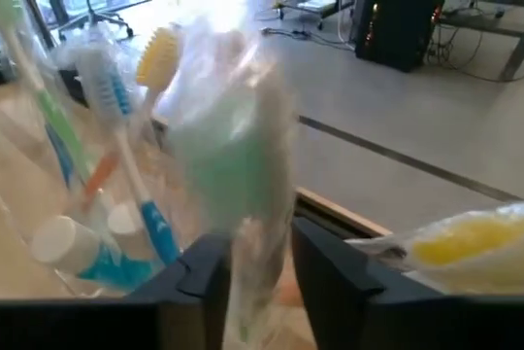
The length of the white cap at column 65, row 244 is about 3.0 cm.
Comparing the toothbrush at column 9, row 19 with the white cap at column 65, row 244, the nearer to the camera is the white cap.
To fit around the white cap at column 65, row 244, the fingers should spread 2.1 cm.
